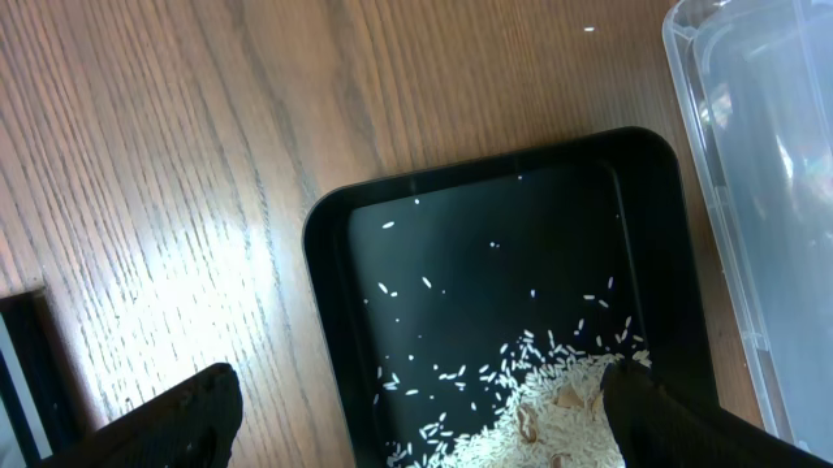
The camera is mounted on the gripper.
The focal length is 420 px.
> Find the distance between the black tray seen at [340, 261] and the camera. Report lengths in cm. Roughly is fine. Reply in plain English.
I'd say 23 centimetres.
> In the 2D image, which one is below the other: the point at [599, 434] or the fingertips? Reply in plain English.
The point at [599, 434] appears below the fingertips in the 2D image.
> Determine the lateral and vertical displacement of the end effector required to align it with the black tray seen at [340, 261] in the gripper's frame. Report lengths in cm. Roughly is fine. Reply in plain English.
It's 4 centimetres left and 4 centimetres down.
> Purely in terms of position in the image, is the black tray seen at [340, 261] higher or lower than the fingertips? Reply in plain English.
The black tray seen at [340, 261] is higher in the image.
